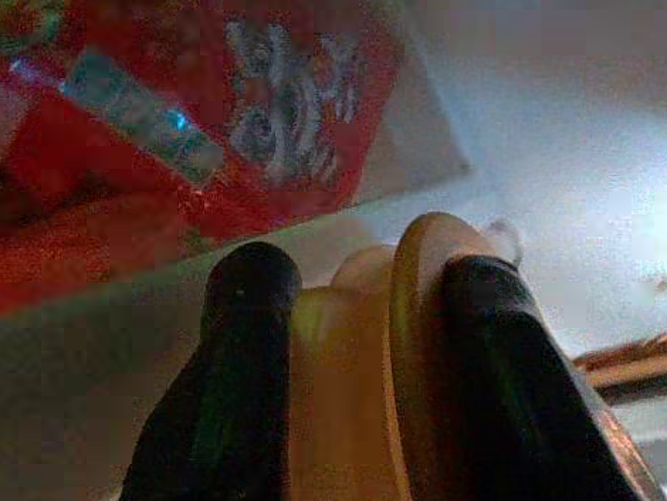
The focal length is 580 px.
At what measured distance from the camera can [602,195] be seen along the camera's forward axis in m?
0.371

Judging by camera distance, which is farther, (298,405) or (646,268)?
(646,268)

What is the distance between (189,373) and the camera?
7.1cm

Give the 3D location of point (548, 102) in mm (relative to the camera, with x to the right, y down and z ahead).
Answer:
(134, -92, 366)

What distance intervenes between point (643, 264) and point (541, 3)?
17.7cm

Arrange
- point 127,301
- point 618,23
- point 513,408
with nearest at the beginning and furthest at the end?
point 513,408 < point 127,301 < point 618,23

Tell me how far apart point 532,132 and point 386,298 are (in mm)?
324

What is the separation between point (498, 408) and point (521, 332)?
11 mm

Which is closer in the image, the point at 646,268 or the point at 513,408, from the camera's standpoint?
the point at 513,408

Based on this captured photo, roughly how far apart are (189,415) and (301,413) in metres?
0.020

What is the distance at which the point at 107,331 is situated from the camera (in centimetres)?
9.3

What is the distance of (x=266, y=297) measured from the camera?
87 millimetres

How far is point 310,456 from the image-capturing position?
3.06 inches

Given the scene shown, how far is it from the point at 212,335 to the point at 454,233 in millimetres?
50

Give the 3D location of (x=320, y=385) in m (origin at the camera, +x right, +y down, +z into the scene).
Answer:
(-0.002, 0.019, 0.082)

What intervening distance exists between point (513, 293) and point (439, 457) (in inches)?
1.10

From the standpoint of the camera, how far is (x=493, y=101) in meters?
0.374

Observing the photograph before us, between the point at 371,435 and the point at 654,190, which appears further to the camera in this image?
the point at 654,190

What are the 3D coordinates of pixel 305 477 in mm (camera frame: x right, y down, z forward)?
(-4, 30, 77)

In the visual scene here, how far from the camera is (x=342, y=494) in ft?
0.240

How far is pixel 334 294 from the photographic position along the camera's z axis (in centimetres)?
9.2

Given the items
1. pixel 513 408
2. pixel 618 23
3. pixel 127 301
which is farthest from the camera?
pixel 618 23

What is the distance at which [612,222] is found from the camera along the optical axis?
37.5 cm
